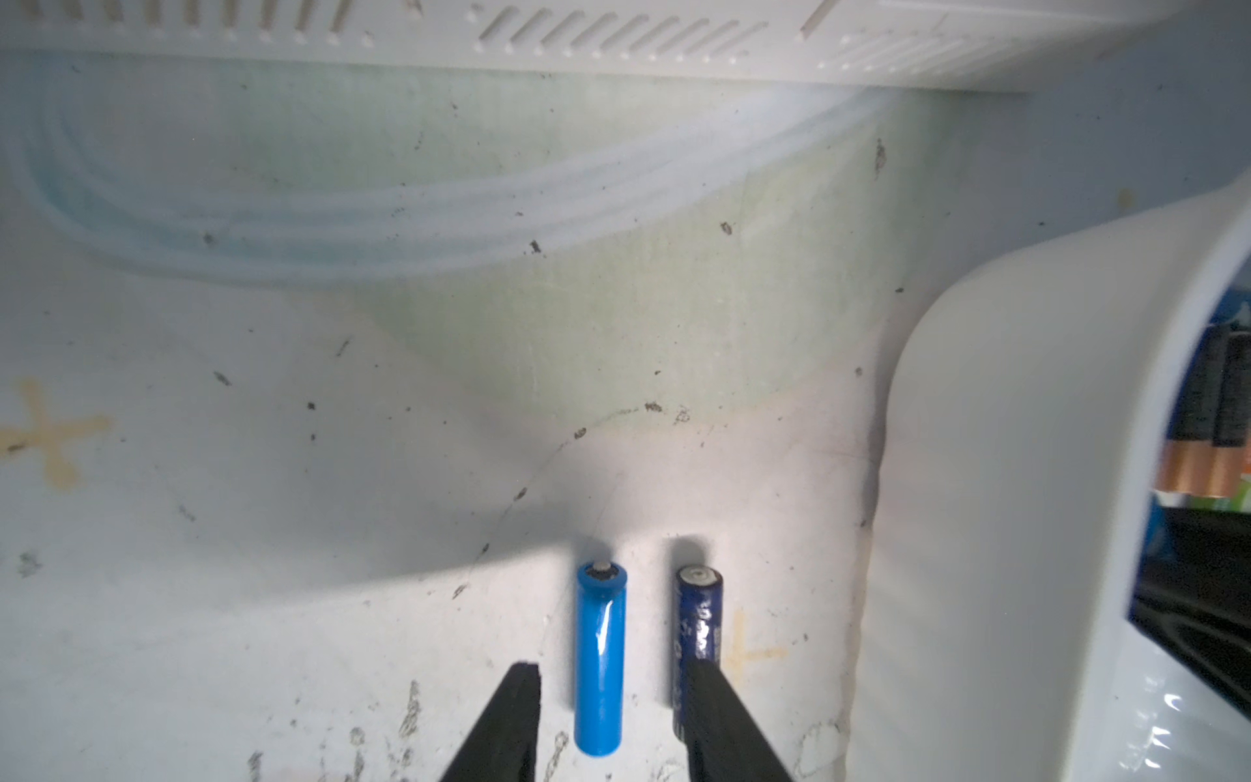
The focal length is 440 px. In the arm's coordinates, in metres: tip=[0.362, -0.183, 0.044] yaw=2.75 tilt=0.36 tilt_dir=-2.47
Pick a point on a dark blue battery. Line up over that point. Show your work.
Dark blue battery: at (697, 623)
Spot straight below the gripper: (600, 609)
Error right in the image ≈ 0.026 m
Error up in the image ≈ -0.006 m
Image right, in the arm's axes = (cos(yaw), sin(yaw)) = (cos(2.75), sin(2.75)) = (-0.924, 0.382)
Image up, in the arm's axes = (-sin(yaw), cos(yaw)) = (-0.382, -0.924)
Move = error right · image right + error up · image up = 0.026 · (-0.924, 0.382) + (-0.006) · (-0.382, -0.924) = (-0.022, 0.015) m
New position = tip + move = (0.362, -0.183) + (-0.022, 0.015) = (0.340, -0.168) m
Distance to move = √((-0.022)² + 0.015²) = 0.027 m
Lined up before moving (within 0.02 m)? 0.027 ≥ 0.02, so no
